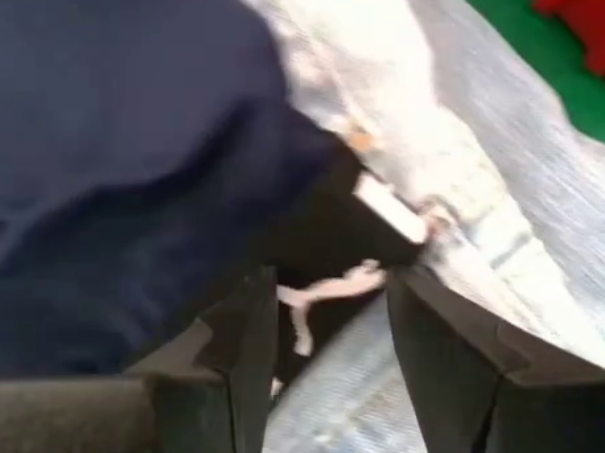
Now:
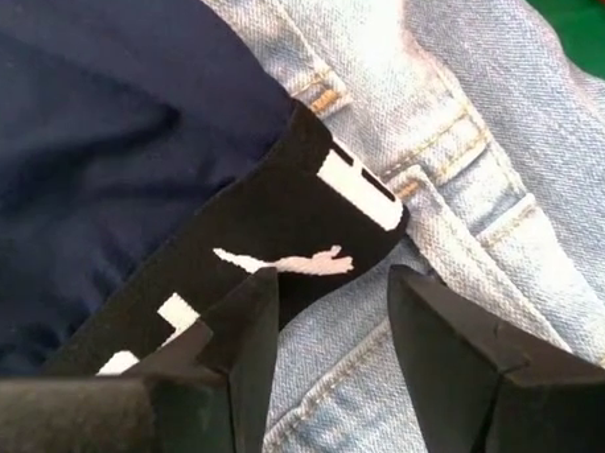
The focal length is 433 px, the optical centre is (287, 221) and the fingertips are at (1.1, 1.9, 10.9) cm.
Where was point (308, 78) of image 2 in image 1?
[344, 120]
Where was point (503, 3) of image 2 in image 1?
[513, 69]
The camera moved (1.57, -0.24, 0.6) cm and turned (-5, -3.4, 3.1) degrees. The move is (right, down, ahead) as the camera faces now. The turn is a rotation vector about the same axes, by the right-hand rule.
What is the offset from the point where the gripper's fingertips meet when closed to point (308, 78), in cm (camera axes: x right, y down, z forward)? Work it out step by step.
In image 1: (344, 120)
Lens distortion: small
Corrected for the turn = (344, 120) rotated by (5, 3.4, -3.1) degrees = (365, 74)
Disparity in x = 365 - 308 = 57 px
Pixels from centre = 365 - 287 = 78 px
Depth = (focal length × move right - pixels from centre × move ahead) / disparity = (433 × 1.57 - 78 × 0.6) / 57 = (679.81 - 46.8) / 57 = 633.01 / 57 = 11.1 cm
Right of the camera = (x - centre x) × depth / focal length = (308 - 287) × 11.1 / 433 = 0.5 cm
Down from the camera = (y - centre y) × depth / focal length = (78 - 221) × 11.1 / 433 = -3.7 cm
Offset = (right, down, depth) - fingertips = (0.5, -3.7, 11.1) - (1.1, 1.9, 10.9) = (-0.6, -5.6, 0.2) cm
If I closed now, would that point be between the fingertips? no
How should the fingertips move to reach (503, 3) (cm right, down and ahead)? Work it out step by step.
In image 1: (513, 69)
Lens distortion: small
Corrected for the turn = (513, 69) rotated by (5, 3.4, -3.1) degrees = (546, 5)
Disparity in x = 546 - 503 = 43 px
Pixels from centre = 546 - 287 = 259 px
Depth = (focal length × move right - pixels from centre × move ahead) / disparity = (433 × 1.57 - 259 × 0.6) / 43 = (679.81 - 155.4) / 43 = 524.41 / 43 = 12.2 cm
Right of the camera = (x - centre x) × depth / focal length = (503 - 287) × 12.2 / 433 = 6.1 cm
Down from the camera = (y - centre y) × depth / focal length = (3 - 221) × 12.2 / 433 = -6.1 cm
Offset = (right, down, depth) - fingertips = (6.1, -6.1, 12.2) - (1.1, 1.9, 10.9) = (5.0, -8.0, 1.3) cm
If I closed now, would that point be between the fingertips? no
